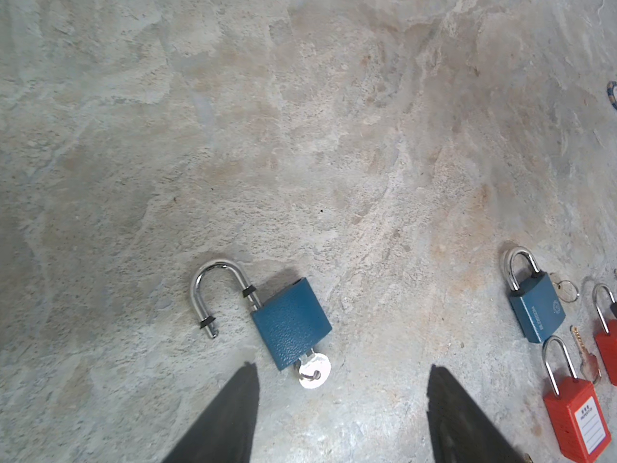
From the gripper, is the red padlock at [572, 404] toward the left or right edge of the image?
right
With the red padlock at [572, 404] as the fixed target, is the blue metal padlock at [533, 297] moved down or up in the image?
down
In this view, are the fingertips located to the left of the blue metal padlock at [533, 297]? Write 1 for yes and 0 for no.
1
